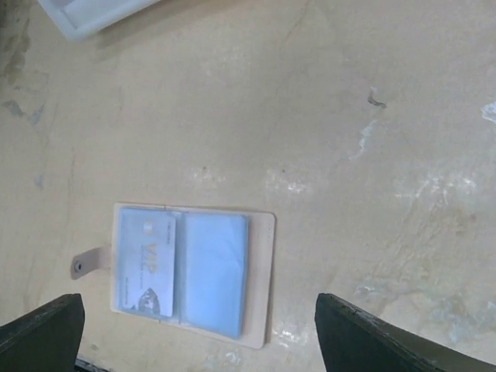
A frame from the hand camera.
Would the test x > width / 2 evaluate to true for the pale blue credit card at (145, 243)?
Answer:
no
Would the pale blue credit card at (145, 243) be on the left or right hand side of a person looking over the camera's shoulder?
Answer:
left
